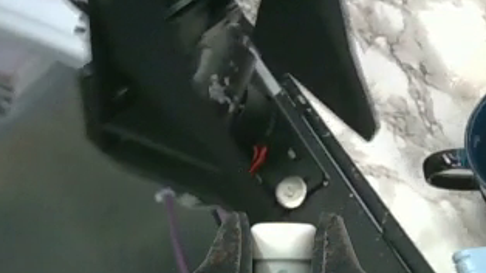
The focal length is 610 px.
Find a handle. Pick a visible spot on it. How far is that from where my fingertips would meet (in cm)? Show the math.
Where the fingertips would meet: at (293, 231), depth ≈ 14.9 cm
Handle: at (444, 169), depth ≈ 40.8 cm
Ahead = object depth - fingertip depth = 40.8 - 14.9 = 25.9 cm
Right of the fingertips ≈ 9.1 cm
Down from the fingertips ≈ -0.7 cm
Total distance = sqrt(ahead^2 + right^2 + down^2) = sqrt(25.9^2 + 9.1^2 + (-0.7)^2) = 27.5 cm
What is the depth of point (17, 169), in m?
0.683
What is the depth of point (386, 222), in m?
0.521
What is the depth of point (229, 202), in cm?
23.7
